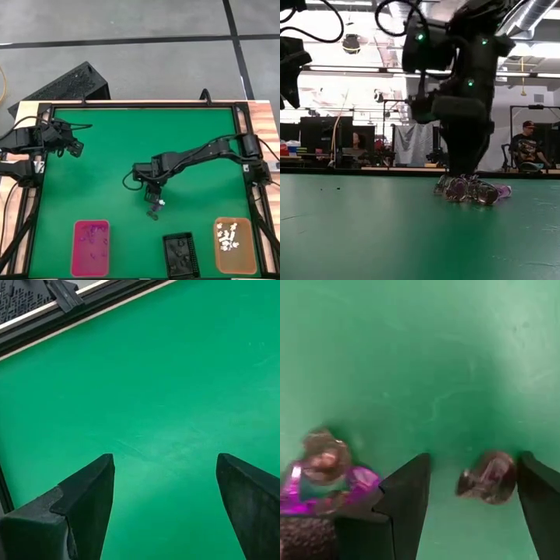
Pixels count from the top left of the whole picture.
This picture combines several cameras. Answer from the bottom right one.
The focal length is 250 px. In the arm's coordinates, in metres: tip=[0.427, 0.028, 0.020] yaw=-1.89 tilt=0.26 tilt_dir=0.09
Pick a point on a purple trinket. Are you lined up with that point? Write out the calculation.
Purple trinket: pixel (322, 478)
Where the gripper would land: (474, 464)
Offset right in the image ≈ -0.064 m
Offset up in the image ≈ -0.006 m
Image right, in the arm's axes = (cos(yaw), sin(yaw)) = (cos(-1.89), sin(-1.89)) = (-0.314, -0.949)
Image up, in the arm's axes = (-sin(yaw), cos(yaw)) = (0.949, -0.314)
Move = offset right * image right + offset up * image up = -0.064 * (-0.314, -0.949) + (-0.006) * (0.949, -0.314) = (0.014, 0.063) m
Target = tip + move = (0.427, 0.028) + (0.014, 0.063) = (0.441, 0.091) m
Distance to move = sqrt(0.014^2 + 0.063^2) = 0.065 m
Lined up (within 0.02 m)? 0.065 >= 0.02, so no
